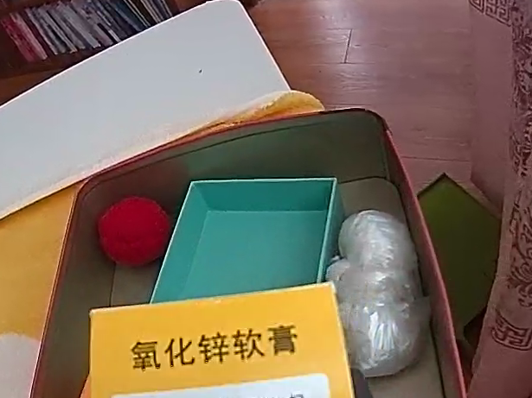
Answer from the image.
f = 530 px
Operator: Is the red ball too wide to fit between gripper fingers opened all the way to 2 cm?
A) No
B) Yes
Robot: B)
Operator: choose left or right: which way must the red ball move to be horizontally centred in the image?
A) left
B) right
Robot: B)
